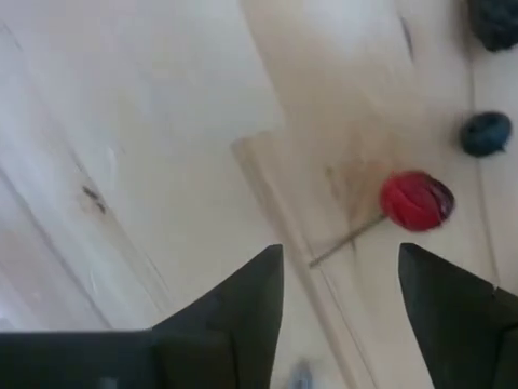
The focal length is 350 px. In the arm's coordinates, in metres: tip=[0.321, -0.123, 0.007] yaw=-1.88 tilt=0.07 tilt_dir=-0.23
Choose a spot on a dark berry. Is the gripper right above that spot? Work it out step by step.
Dark berry: pixel (507, 21)
Where the gripper would land: (337, 231)
Error right in the image ≈ 0.044 m
Error up in the image ≈ 0.068 m
Image right, in the arm's axes = (cos(yaw), sin(yaw)) = (cos(-1.88), sin(-1.88)) = (-0.304, -0.953)
Image up, in the arm's axes = (-sin(yaw), cos(yaw)) = (0.953, -0.304)
Move = error right · image right + error up · image up = 0.044 · (-0.304, -0.953) + 0.068 · (0.953, -0.304) = (0.051, -0.063) m
New position = tip + move = (0.321, -0.123) + (0.051, -0.063) = (0.372, -0.186) m
Length of the move = √(0.051² + (-0.063)²) = 0.081 m
Lined up (within 0.02 m)? 0.081 ≥ 0.02, so no
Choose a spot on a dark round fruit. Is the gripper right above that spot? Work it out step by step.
Dark round fruit: pixel (486, 131)
Where the gripper would land: (337, 231)
Error right in the image ≈ 0.045 m
Error up in the image ≈ 0.037 m
Image right, in the arm's axes = (cos(yaw), sin(yaw)) = (cos(-1.88), sin(-1.88)) = (-0.304, -0.953)
Image up, in the arm's axes = (-sin(yaw), cos(yaw)) = (0.953, -0.304)
Move = error right · image right + error up · image up = 0.045 · (-0.304, -0.953) + 0.037 · (0.953, -0.304) = (0.022, -0.054) m
New position = tip + move = (0.321, -0.123) + (0.022, -0.054) = (0.343, -0.177) m
Length of the move = √(0.022² + (-0.054)²) = 0.058 m
Lined up (within 0.02 m)? 0.058 ≥ 0.02, so no
